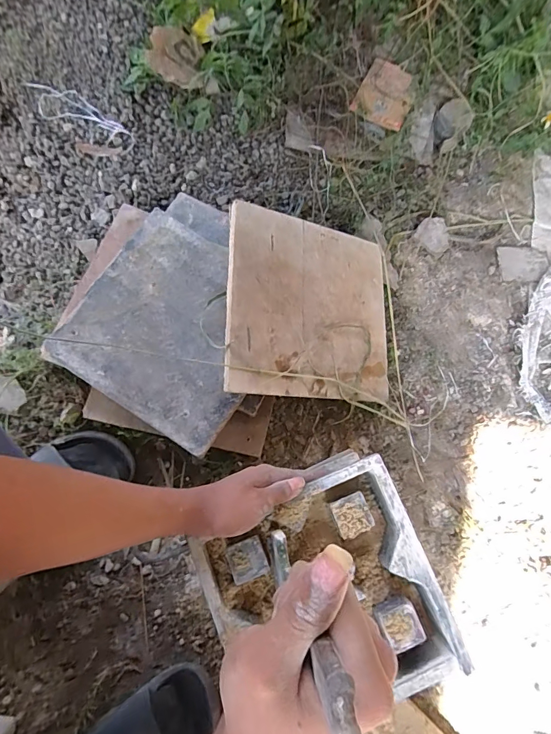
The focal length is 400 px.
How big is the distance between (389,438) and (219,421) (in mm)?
251

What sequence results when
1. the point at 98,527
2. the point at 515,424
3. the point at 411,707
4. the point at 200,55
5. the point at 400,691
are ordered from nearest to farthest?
the point at 98,527, the point at 400,691, the point at 411,707, the point at 515,424, the point at 200,55

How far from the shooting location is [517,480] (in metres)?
0.586

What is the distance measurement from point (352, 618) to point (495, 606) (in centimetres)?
48.6

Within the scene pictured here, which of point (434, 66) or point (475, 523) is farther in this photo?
point (434, 66)

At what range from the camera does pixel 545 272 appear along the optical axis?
636 mm

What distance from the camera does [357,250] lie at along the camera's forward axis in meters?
0.594

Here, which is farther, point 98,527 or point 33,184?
point 33,184

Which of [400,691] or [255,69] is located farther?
[255,69]

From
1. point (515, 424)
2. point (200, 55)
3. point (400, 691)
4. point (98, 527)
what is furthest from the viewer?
point (200, 55)

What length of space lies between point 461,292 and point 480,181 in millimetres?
199

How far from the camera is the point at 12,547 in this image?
251 millimetres

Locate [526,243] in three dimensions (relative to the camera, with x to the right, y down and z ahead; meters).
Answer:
(0.406, -0.200, 0.654)

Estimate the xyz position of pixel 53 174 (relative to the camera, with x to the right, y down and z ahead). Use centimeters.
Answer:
(-34.1, -29.6, 61.9)

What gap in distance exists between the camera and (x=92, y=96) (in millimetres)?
635

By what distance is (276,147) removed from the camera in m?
0.661

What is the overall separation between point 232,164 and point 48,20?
0.360 metres

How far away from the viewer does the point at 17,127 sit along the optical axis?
0.633 metres

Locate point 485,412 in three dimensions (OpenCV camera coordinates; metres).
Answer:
(0.313, 0.068, 0.602)

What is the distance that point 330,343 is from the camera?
548mm

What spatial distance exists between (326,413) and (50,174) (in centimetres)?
55.7

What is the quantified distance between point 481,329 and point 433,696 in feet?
1.672

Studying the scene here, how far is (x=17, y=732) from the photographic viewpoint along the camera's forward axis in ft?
1.569
